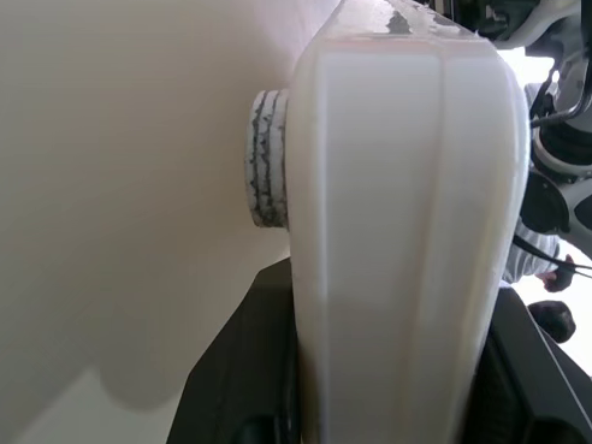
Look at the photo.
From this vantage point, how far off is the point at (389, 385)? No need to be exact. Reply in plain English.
Looks like 0.06 meters.
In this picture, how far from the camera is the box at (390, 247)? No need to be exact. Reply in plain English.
0.05 meters, roughly.
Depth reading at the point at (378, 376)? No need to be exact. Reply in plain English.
About 0.06 meters from the camera.
